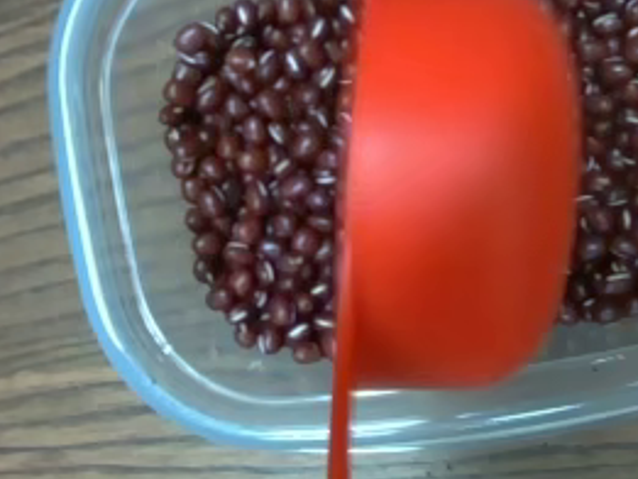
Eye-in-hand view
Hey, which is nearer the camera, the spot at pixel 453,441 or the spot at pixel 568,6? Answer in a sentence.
It's the spot at pixel 453,441.
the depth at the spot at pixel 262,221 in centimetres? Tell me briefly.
Estimated at 19.4 centimeters.
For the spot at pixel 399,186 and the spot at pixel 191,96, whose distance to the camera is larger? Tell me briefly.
The spot at pixel 191,96, I'd say.
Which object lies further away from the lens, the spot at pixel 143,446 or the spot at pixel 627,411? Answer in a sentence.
It would be the spot at pixel 143,446.
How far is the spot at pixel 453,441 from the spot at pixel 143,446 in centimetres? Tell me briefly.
Around 11.9 centimeters.
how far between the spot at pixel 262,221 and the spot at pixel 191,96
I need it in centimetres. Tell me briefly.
Roughly 3.4 centimeters in a straight line.
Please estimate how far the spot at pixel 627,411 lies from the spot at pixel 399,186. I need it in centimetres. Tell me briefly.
Just about 7.7 centimeters.
